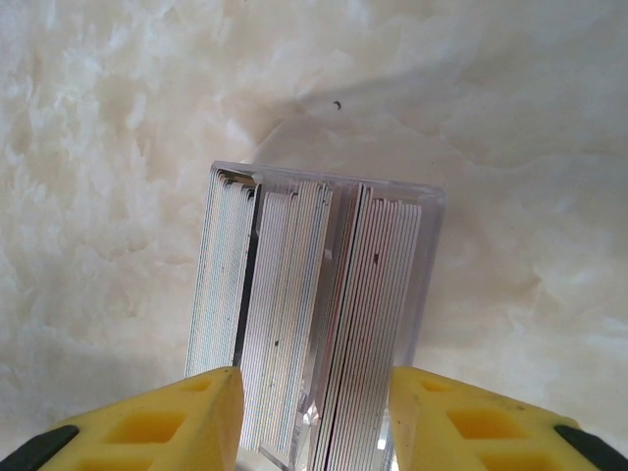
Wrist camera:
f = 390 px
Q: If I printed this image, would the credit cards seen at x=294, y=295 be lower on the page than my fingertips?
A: no
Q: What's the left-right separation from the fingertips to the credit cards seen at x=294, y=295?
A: left: 0.6 cm
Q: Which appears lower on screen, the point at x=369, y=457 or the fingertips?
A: the point at x=369, y=457
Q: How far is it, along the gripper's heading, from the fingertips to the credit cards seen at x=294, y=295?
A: 2.9 cm
